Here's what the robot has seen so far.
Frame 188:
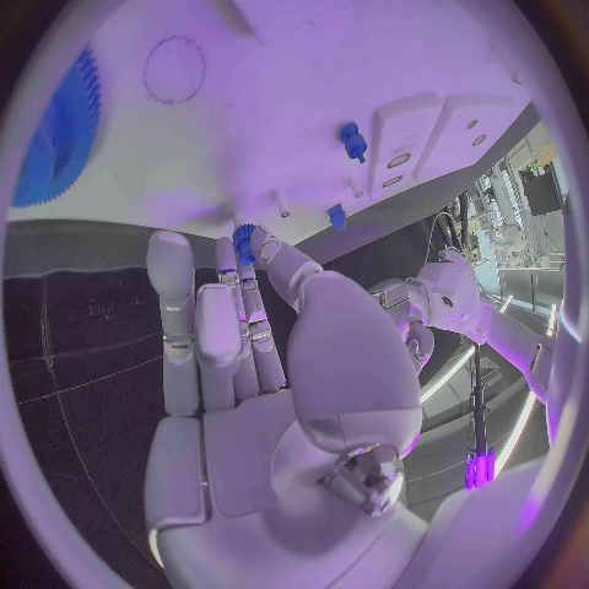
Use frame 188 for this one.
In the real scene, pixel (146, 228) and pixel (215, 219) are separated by 57 millimeters, point to point.
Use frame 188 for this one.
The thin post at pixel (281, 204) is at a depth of 126 millimeters.
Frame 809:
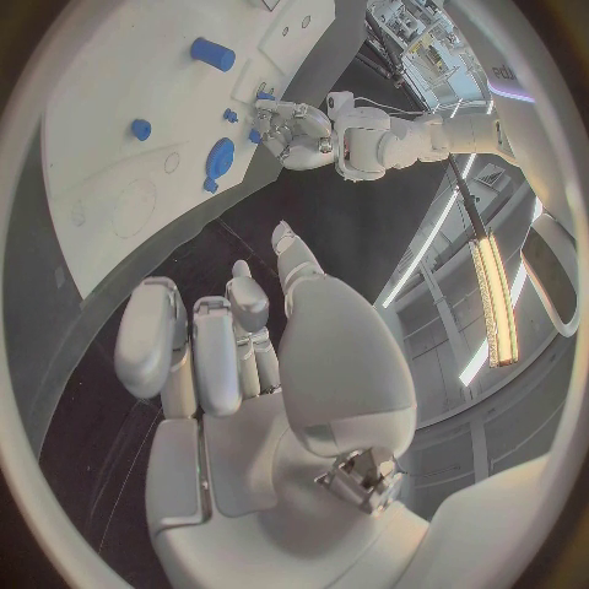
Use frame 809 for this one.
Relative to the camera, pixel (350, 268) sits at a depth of 1158 millimeters.
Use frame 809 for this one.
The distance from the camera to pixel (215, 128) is 173 millimeters.
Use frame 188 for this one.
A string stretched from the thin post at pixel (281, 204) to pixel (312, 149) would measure 43 millimeters.
